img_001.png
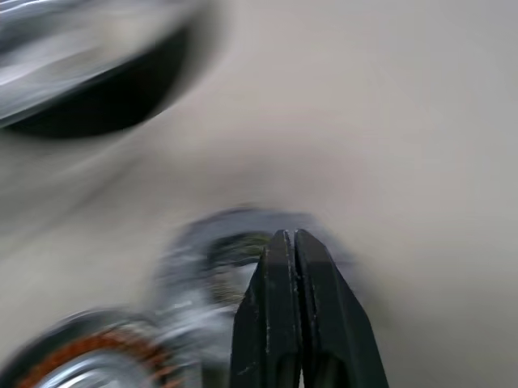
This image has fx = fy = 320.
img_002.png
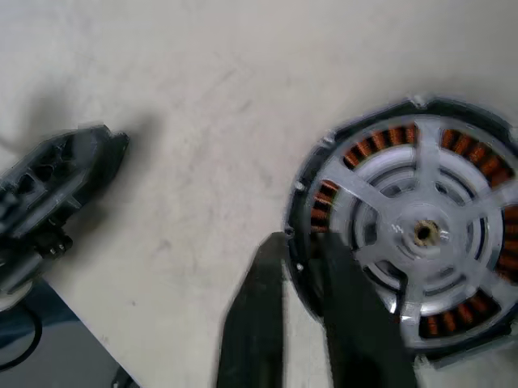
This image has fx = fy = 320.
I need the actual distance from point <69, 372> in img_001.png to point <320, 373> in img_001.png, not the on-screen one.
10.2 cm
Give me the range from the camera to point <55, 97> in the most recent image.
21.6 cm
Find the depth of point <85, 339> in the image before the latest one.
12.2 cm
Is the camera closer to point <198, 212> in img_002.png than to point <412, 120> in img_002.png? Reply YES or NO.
NO
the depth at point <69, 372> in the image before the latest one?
11.6 cm
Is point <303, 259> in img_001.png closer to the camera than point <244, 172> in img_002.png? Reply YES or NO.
YES
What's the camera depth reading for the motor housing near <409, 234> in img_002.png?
9.9 cm
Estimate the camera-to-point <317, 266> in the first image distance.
7.6 cm
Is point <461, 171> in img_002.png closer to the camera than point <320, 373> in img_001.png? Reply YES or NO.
NO
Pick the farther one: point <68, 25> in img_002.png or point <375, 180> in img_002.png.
Point <68, 25> in img_002.png
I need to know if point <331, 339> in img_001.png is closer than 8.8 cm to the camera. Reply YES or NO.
YES
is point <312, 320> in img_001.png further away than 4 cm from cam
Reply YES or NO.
YES
